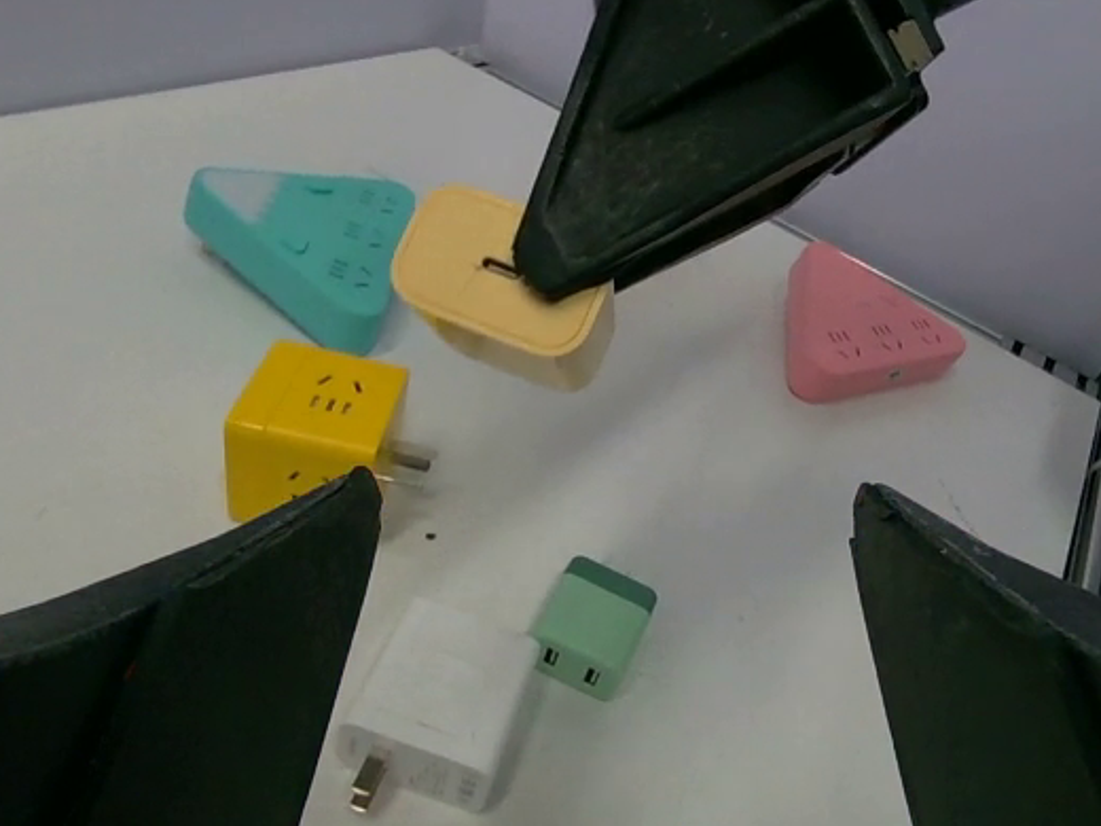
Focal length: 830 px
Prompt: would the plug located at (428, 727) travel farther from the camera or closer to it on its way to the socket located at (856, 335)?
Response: farther

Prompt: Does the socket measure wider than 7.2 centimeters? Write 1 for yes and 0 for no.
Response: 1

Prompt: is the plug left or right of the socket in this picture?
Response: left

